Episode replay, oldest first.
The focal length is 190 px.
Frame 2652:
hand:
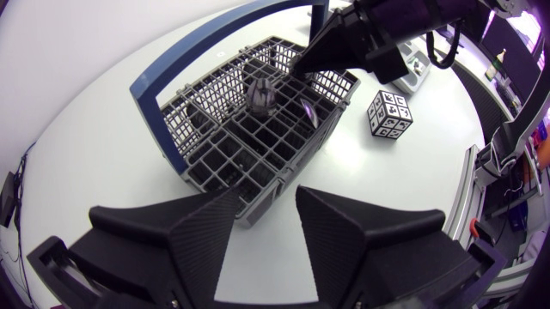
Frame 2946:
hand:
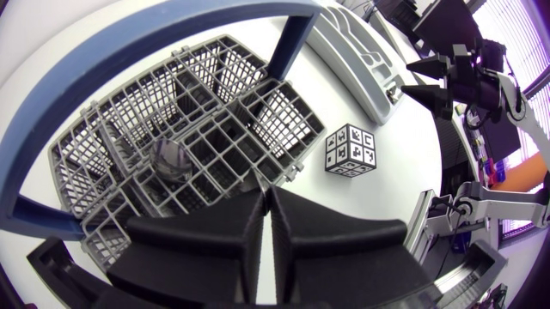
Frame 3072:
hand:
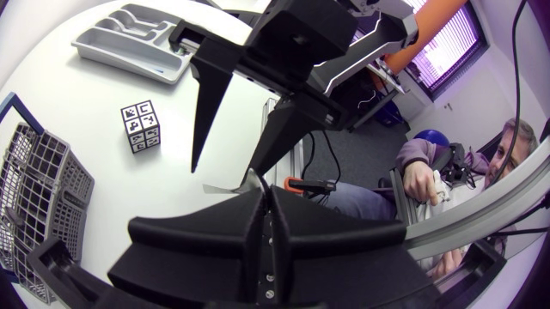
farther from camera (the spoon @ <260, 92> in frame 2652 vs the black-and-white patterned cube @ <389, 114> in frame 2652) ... The black-and-white patterned cube.
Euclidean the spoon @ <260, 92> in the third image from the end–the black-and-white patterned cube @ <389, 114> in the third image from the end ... 0.23 metres.
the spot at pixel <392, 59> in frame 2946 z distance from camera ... 0.61 metres.
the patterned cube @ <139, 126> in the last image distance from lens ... 0.27 metres.
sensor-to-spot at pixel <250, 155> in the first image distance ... 0.16 metres.
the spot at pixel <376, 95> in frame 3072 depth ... 1.53 metres.
